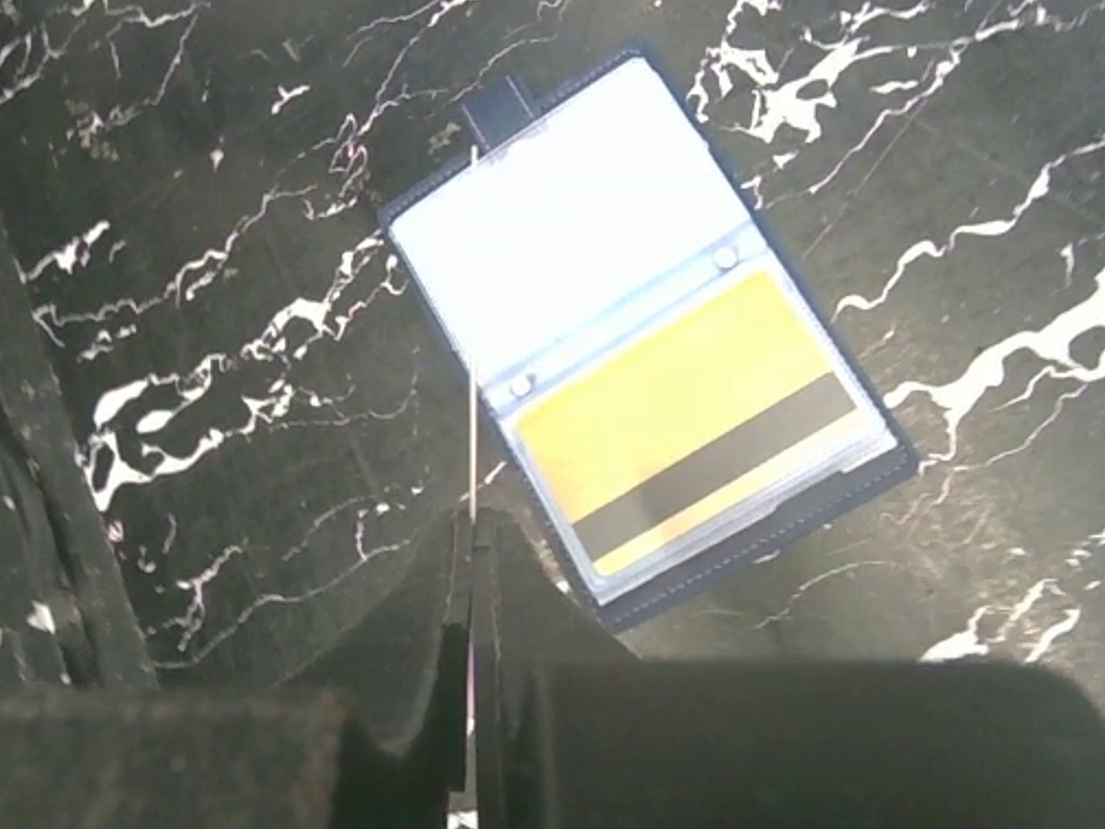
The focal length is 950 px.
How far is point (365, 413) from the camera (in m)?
0.319
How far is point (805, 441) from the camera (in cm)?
26.2
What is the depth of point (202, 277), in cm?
34.6
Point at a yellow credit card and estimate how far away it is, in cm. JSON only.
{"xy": [709, 409], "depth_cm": 27.2}
